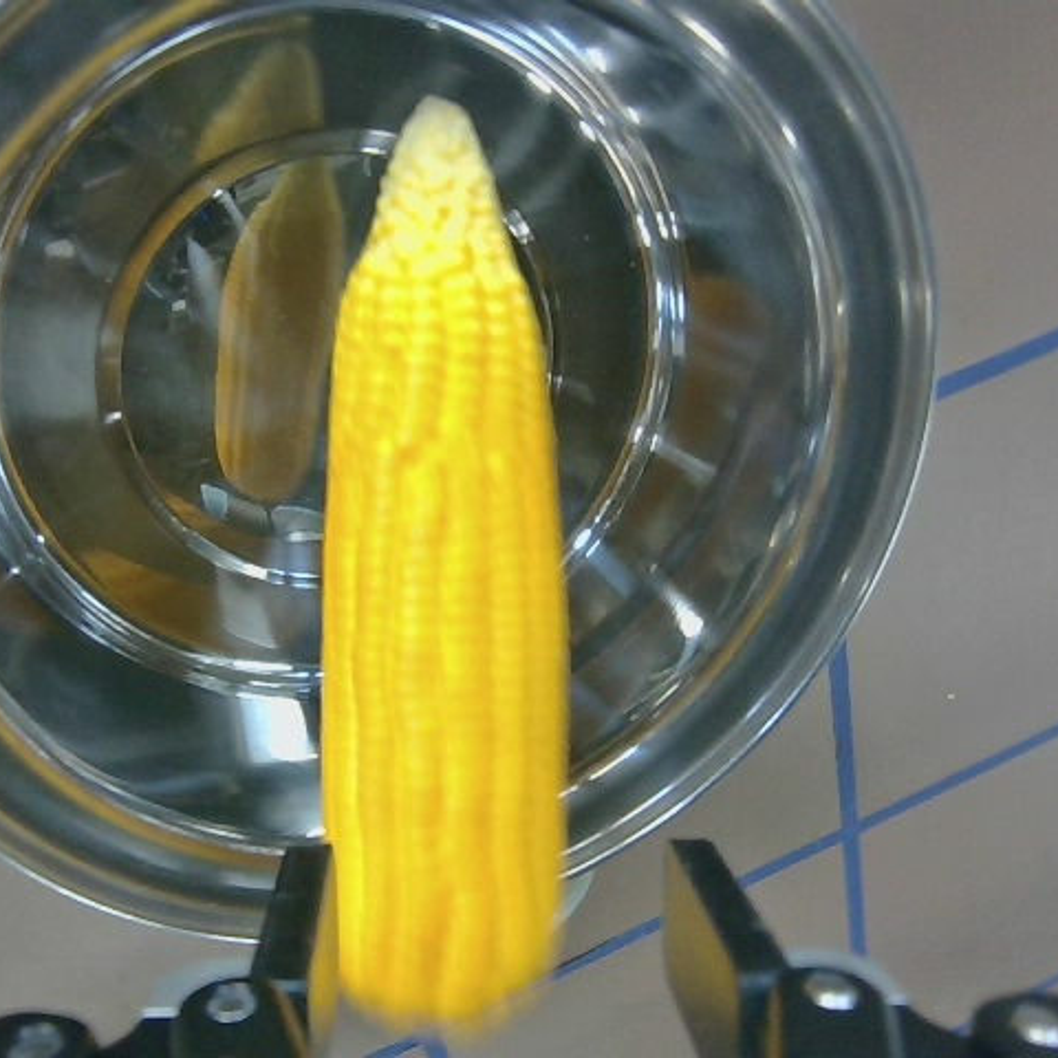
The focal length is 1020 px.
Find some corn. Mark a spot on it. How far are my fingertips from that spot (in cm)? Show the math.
Where the fingertips would meet: pixel (497, 898), depth ≈ 16.0 cm
Corn: pixel (444, 583), depth ≈ 21.4 cm
Forward = object depth − fingertip depth = 21.4 − 16.0 = 5.4 cm
Right of the fingertips ≈ -0.7 cm
Down from the fingertips ≈ -4.7 cm
Total distance = √(forward² + right² + down²) = √(5.4² + (-0.7)² + (-4.7)²) = 7.2 cm
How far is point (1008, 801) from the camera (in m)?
0.547
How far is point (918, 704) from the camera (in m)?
0.490
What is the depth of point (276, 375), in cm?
29.8
